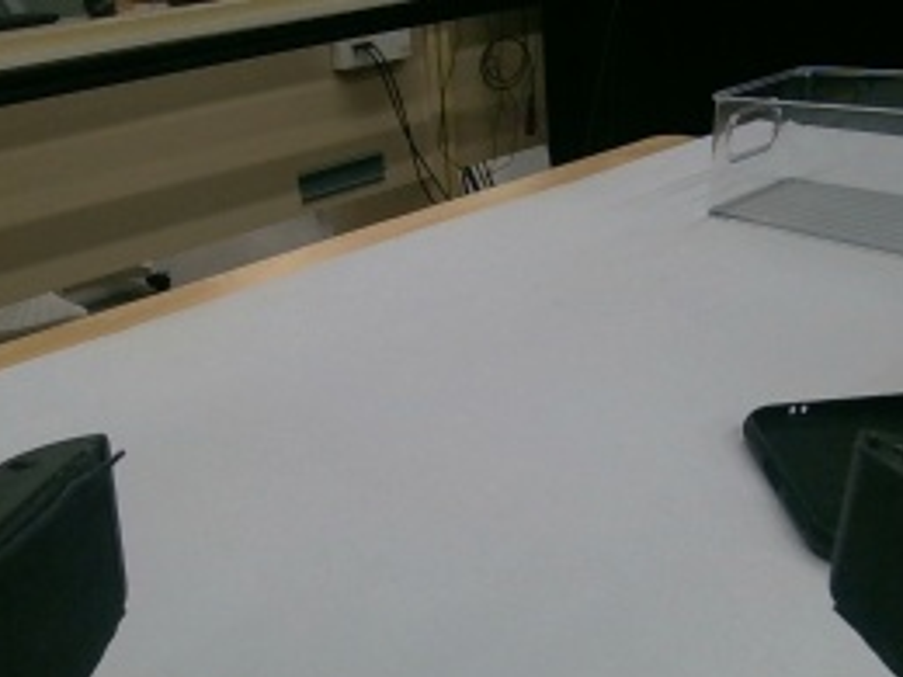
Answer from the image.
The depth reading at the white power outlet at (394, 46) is 153.9 centimeters.
